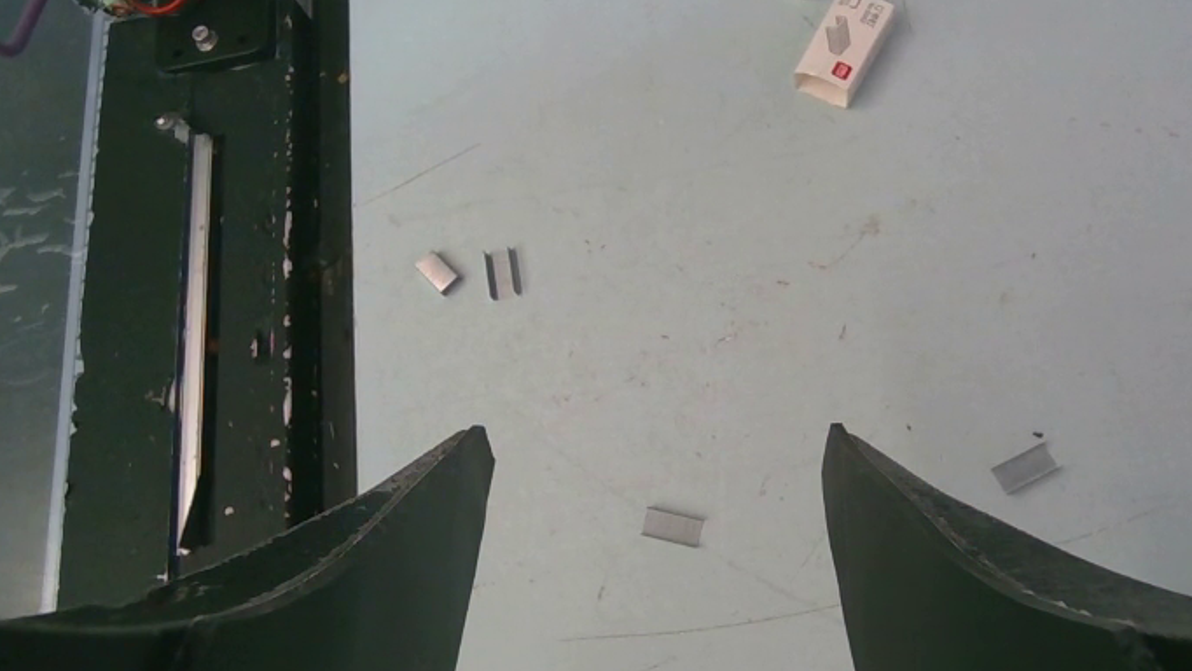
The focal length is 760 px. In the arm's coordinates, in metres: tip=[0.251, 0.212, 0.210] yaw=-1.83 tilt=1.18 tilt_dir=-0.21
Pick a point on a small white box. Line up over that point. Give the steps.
Small white box: pixel (859, 18)
Going straight down, the gripper lands at: (704, 526)
Offset right in the image ≈ 0.082 m
Offset up in the image ≈ 0.248 m
Image right, in the arm's axes = (cos(yaw), sin(yaw)) = (cos(-1.83), sin(-1.83)) = (-0.256, -0.967)
Image up, in the arm's axes = (-sin(yaw), cos(yaw)) = (0.967, -0.256)
Move = offset right × image right + offset up × image up = 0.082 × (-0.256, -0.967) + 0.248 × (0.967, -0.256) = (0.219, -0.143) m
New position = tip + move = (0.251, 0.212) + (0.219, -0.143) = (0.470, 0.069) m
Distance to move = √(0.219² + (-0.143)²) = 0.262 m
Lined up already (within 0.02 m)? 0.262 ≥ 0.02, so no
